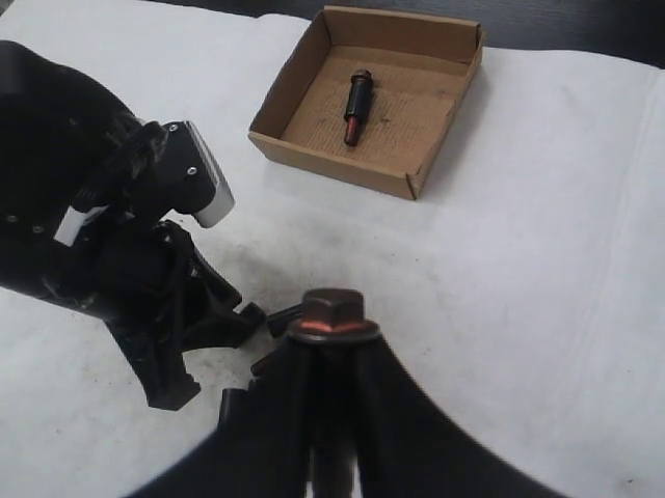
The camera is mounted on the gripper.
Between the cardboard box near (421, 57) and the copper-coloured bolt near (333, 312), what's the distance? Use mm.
412 mm
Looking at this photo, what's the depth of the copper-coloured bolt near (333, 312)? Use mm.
105 mm
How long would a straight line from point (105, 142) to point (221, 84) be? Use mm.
306 mm
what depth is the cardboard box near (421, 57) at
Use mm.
470 mm
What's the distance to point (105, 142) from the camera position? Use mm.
244 mm
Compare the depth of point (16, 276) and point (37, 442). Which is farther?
point (37, 442)
